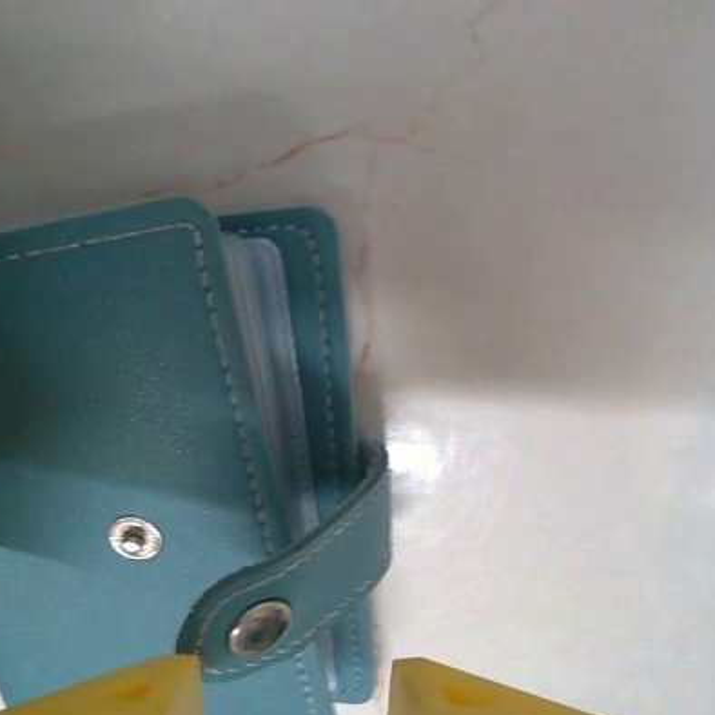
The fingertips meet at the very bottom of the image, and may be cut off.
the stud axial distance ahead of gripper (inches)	1.2
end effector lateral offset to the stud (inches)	left 1.1
